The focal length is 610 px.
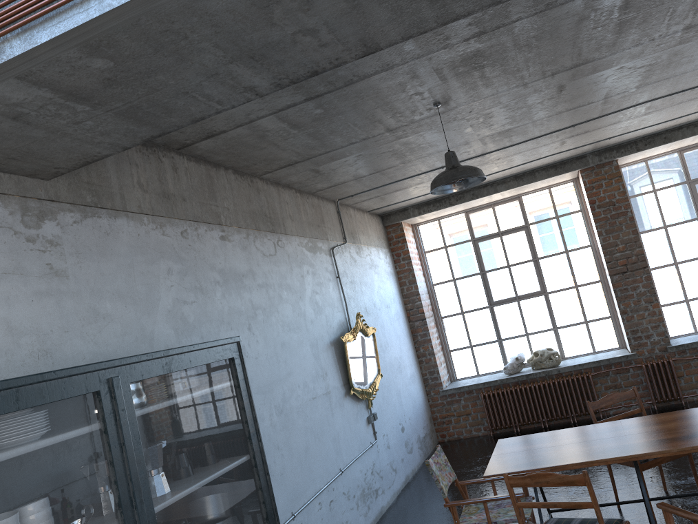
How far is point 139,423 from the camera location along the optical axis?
117 inches

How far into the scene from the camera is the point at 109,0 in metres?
2.09

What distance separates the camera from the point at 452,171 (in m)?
5.08

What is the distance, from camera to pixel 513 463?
4643mm

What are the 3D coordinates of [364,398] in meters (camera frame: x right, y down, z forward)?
(0.18, 1.62, 7.25)

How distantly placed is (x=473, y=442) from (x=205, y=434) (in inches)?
272

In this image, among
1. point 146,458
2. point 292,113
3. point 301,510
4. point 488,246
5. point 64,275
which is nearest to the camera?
point 146,458

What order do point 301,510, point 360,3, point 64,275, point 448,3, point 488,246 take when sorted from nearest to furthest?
point 360,3 < point 448,3 < point 64,275 < point 301,510 < point 488,246

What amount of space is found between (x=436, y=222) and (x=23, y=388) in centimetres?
908

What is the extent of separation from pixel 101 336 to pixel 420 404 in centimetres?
677

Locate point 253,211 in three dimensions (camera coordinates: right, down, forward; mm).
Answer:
(-931, -491, 5963)

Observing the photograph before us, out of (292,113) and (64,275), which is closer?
(64,275)

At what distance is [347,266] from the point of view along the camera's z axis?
811 centimetres

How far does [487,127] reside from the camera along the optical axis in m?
6.49

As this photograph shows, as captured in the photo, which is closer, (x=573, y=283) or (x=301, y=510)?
(x=301, y=510)

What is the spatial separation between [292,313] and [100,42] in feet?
13.7

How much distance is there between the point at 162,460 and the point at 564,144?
6.97m

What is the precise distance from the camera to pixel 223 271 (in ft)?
16.9

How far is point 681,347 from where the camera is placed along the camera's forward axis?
8.81m

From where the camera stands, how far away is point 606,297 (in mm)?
9935

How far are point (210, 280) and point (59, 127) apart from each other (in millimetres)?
2182

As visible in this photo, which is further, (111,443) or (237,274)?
(237,274)

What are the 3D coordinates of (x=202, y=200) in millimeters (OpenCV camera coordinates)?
(-1230, -521, 5134)
